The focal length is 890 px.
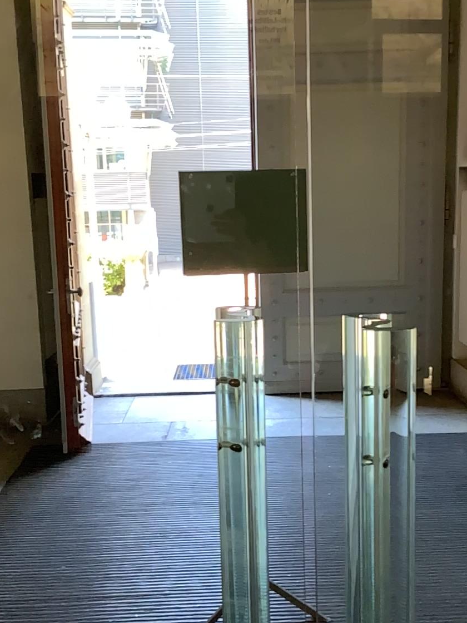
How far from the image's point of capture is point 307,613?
3.52m

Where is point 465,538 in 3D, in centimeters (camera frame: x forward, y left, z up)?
(423, -113, -110)

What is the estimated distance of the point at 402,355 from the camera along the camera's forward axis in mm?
1435

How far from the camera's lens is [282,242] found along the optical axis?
348 cm

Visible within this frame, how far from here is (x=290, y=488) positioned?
495 centimetres

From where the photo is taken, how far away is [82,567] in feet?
13.5

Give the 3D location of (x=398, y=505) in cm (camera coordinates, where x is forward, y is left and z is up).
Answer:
(137, -26, -30)

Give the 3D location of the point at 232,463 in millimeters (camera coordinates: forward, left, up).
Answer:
(1622, 2, -279)

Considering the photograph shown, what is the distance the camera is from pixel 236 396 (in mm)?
1587

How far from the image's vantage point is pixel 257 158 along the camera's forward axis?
167cm

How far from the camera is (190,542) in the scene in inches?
173

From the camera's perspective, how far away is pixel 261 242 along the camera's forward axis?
137 inches
